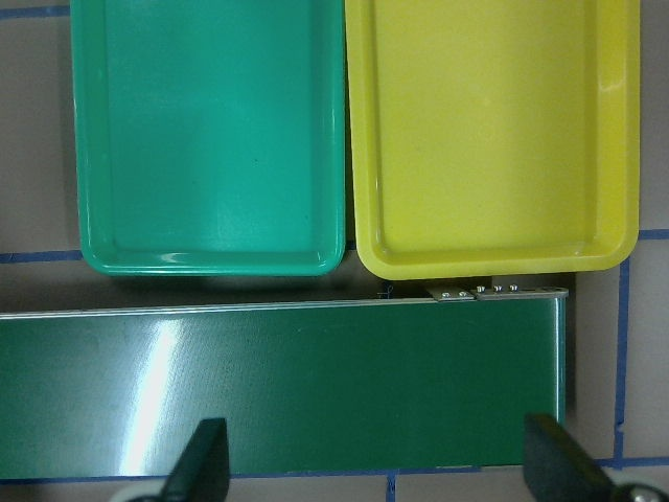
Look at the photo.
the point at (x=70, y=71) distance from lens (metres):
0.47
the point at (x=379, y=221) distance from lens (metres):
0.48
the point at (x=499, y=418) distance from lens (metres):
0.43
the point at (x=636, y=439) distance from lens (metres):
0.50
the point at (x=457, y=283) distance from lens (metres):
0.49
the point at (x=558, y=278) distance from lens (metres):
0.49
